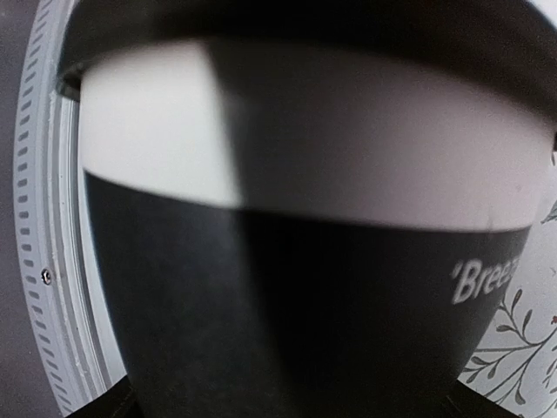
Checking: how far is the surface at column 60, row 107 from the surface at column 43, row 314? A rough figure will do.

14cm

At what distance from the camera does the surface at column 475, row 360 appear? A rough figure will do.

8cm

If you stretched a string from the surface at column 63, row 399 straight to the surface at column 70, row 371, how long would it be? A rough figure will do.

5cm

depth from camera for the surface at column 60, row 107
A rough figure will do.

14cm

How far away from the viewer does the surface at column 39, row 219 sit? A rough figure will do.

14cm

Where along the depth axis is the surface at column 63, row 399, counting from the camera? A rough figure will do.

16cm

How far does the surface at column 43, row 314 lie from the point of view of this shot? A rough figure will do.

15cm

